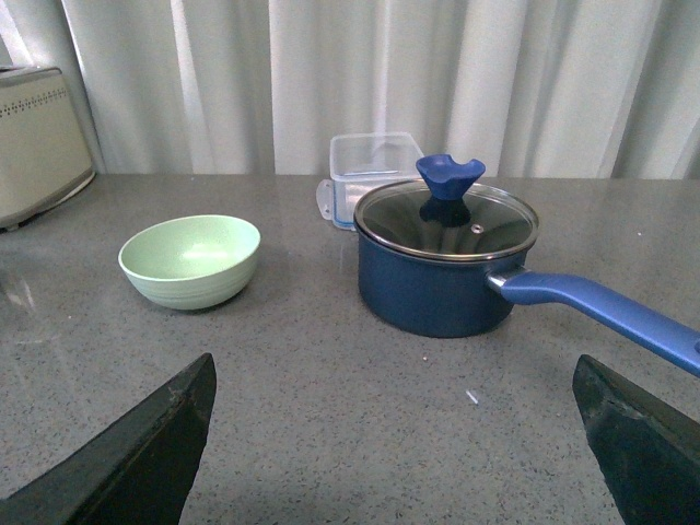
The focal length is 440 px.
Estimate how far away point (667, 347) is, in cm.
24.3
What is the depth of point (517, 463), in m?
0.29
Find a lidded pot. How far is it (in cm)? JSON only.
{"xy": [443, 268], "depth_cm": 34.9}
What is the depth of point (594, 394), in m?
0.09
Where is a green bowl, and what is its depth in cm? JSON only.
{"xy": [191, 261], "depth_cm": 48.7}
